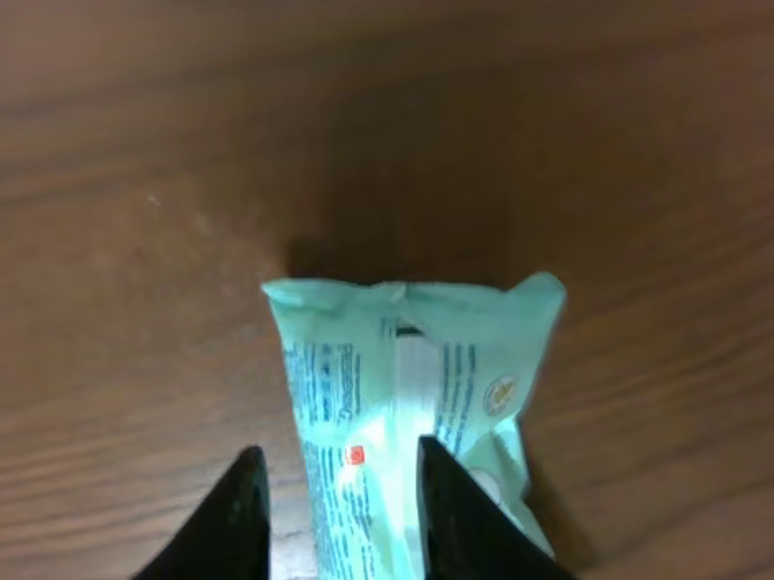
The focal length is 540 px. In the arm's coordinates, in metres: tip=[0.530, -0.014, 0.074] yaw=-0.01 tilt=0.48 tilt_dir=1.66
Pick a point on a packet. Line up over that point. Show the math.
Packet: pixel (405, 396)
Where the gripper would land: (336, 433)
Offset right in the picture ≈ 0.018 m
Offset up in the picture ≈ 0.009 m
Picture right, in the arm's axes = (cos(yaw), sin(yaw)) = (cos(-0.01), sin(-0.01)) = (1.000, -0.010)
Picture up, in the arm's axes = (-sin(yaw), cos(yaw)) = (0.010, 1.000)
Move = offset right × picture right + offset up × picture up = 0.018 × (1.000, -0.010) + 0.009 × (0.010, 1.000) = (0.018, 0.009) m
Target = tip + move = (0.530, -0.014) + (0.018, 0.009) = (0.548, -0.005) m
Distance to move = √(0.018² + 0.009²) = 0.02012 m
Lined up before the move (within 0.02 m)? 0.02012 ≥ 0.02, so no
